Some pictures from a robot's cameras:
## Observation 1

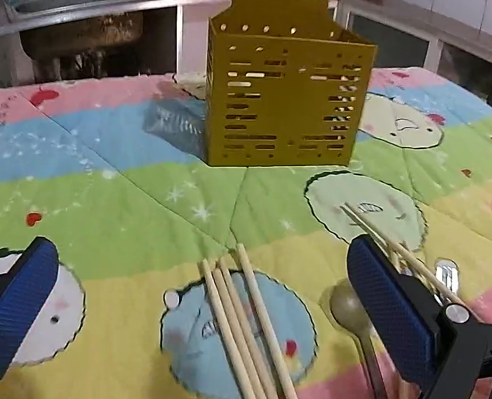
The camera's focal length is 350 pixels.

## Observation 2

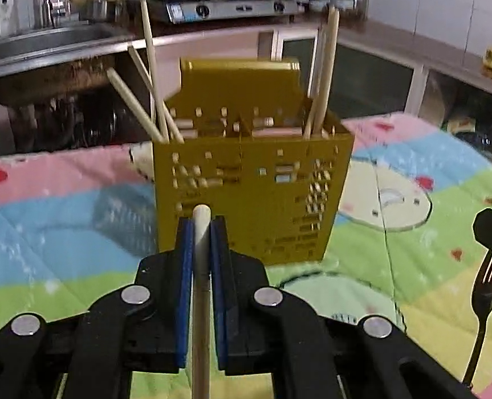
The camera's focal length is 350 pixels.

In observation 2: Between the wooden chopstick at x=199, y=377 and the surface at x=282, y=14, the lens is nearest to the wooden chopstick at x=199, y=377.
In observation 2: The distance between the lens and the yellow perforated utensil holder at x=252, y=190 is 263 mm.
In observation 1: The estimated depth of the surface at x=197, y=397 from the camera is 176 mm.
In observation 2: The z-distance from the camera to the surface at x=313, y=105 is 308 mm.
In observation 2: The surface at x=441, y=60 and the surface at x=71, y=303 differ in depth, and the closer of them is the surface at x=71, y=303.
